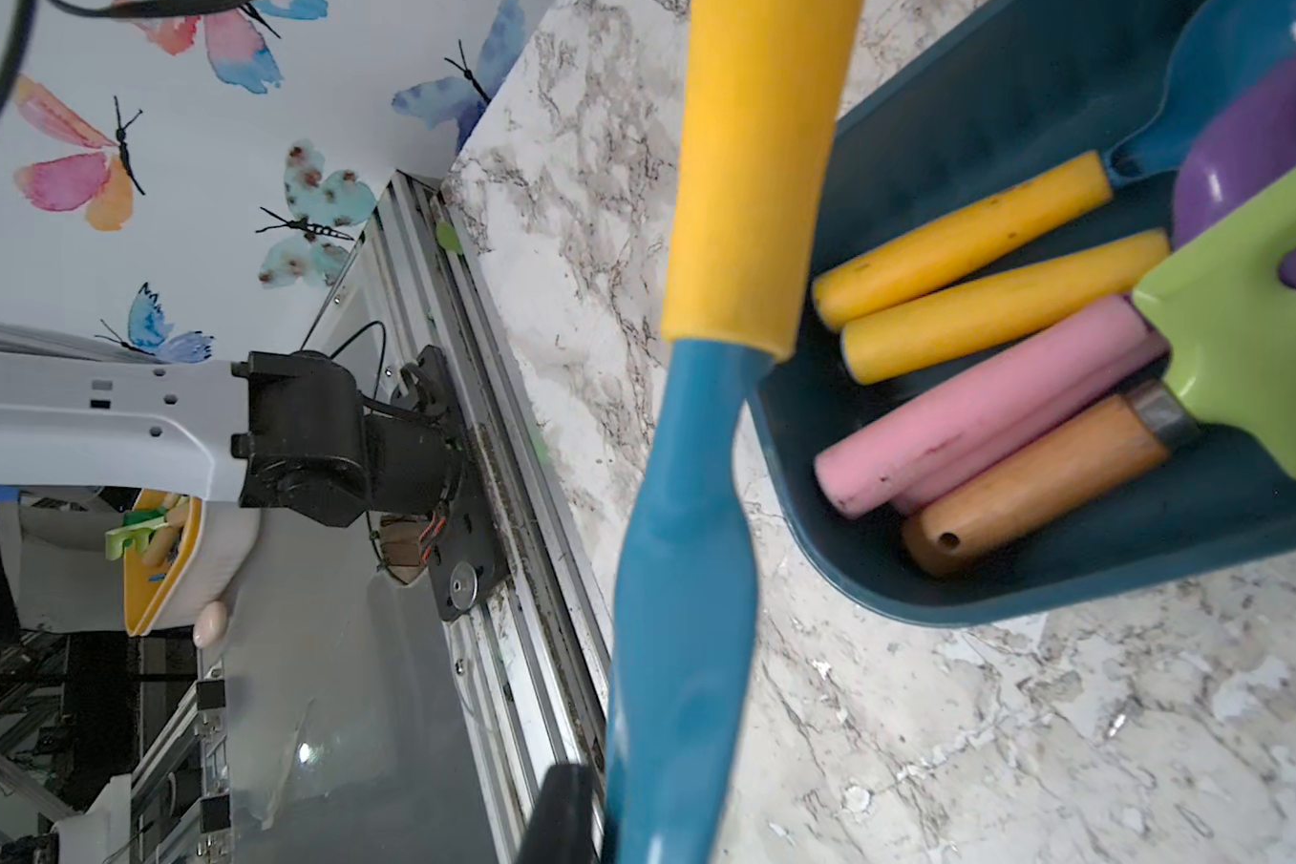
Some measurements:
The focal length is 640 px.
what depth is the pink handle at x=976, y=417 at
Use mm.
The z-distance from the camera to the pink handle at x=976, y=417 is 206 millimetres.
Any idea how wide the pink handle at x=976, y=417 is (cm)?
Side to side, the width of the pink handle at x=976, y=417 is about 3.1 centimetres.
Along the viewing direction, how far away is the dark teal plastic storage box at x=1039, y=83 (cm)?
Seen from the camera, the dark teal plastic storage box at x=1039, y=83 lies at a depth of 22.2 centimetres.
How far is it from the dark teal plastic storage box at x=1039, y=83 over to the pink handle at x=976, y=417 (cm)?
The Euclidean distance from the dark teal plastic storage box at x=1039, y=83 to the pink handle at x=976, y=417 measures 11.4 centimetres.
